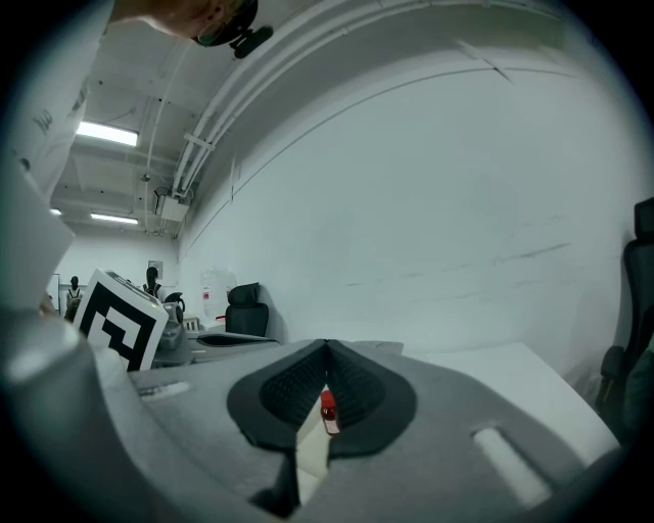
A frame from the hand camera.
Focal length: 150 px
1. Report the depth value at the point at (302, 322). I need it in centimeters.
83.9 cm
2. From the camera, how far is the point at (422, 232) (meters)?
0.545 m
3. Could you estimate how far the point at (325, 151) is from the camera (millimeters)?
820 mm
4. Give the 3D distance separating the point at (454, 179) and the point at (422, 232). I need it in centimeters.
26.5 cm
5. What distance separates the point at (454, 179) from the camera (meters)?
0.473 m
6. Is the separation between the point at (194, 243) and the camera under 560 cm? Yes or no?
yes
